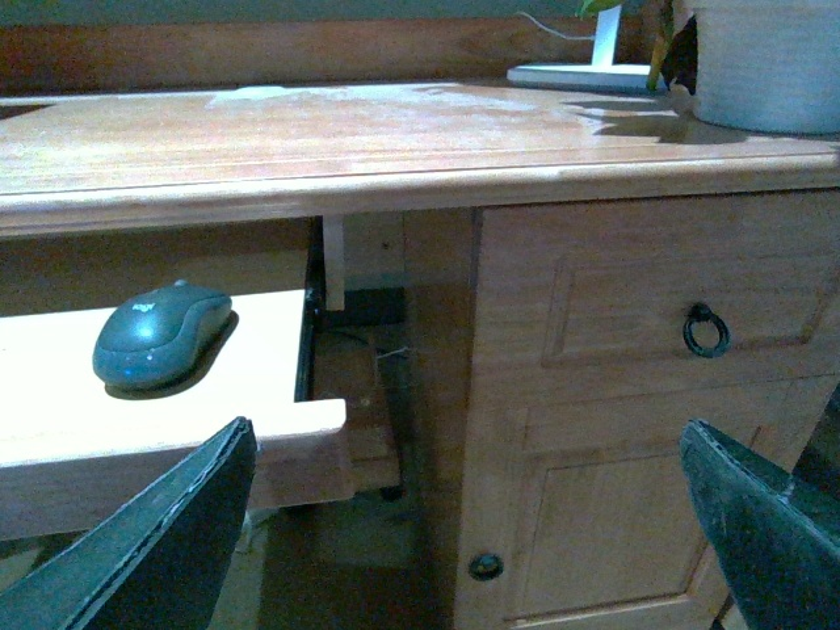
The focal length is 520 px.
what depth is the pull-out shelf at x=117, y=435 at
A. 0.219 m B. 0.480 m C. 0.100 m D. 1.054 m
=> A
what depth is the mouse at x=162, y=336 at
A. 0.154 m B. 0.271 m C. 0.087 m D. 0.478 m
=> B
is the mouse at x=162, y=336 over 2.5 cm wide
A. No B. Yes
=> B
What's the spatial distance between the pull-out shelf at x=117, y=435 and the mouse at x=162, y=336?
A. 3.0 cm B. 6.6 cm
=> B
